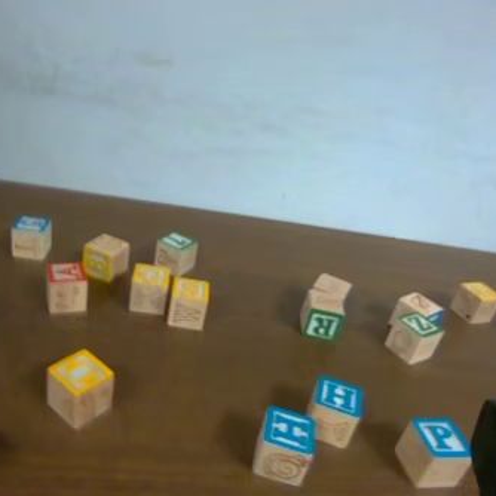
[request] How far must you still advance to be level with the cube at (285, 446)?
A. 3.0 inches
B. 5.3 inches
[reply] B
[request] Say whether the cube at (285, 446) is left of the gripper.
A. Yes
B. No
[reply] B
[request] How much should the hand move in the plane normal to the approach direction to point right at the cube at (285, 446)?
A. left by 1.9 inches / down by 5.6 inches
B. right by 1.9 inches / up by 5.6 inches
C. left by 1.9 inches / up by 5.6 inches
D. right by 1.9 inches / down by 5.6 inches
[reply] D
